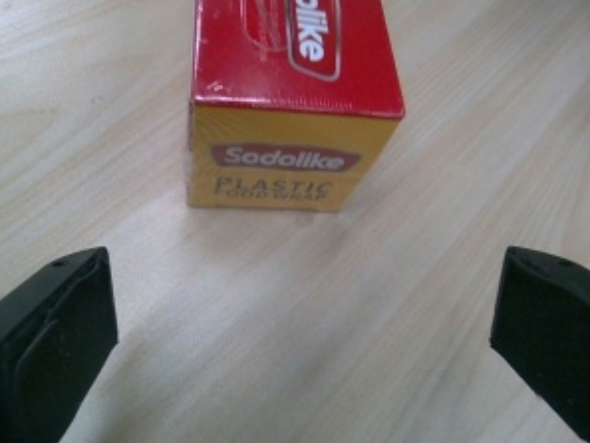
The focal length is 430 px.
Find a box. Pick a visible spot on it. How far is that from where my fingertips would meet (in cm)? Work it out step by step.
Where the fingertips would meet: pixel (297, 267), depth: about 11.4 cm
Box: pixel (296, 100), depth: about 10.2 cm
Ahead = object depth - fingertip depth = 10.2 - 11.4 = -1.2 cm
Right of the fingertips: about -0.1 cm
Down from the fingertips: about -4.0 cm
Straight-line distance = sqrt(ahead^2 + right^2 + down^2) = sqrt((-1.2)^2 + (-0.1)^2 + (-4.0)^2) = 4.2 cm
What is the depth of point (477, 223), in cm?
15.8
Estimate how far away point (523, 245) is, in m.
0.157
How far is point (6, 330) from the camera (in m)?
0.060
